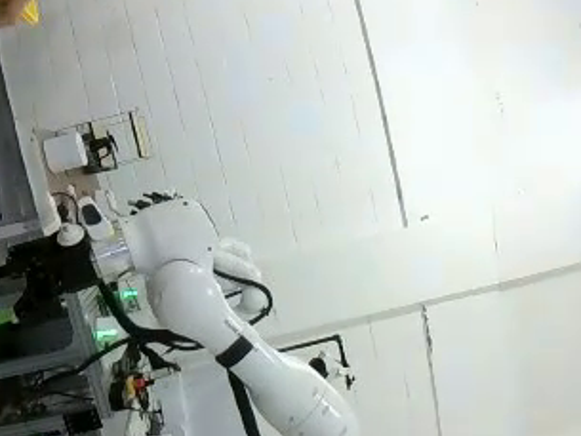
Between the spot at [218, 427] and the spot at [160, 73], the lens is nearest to the spot at [218, 427].
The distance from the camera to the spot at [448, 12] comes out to 440 centimeters.
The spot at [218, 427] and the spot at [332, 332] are 177 centimeters apart.
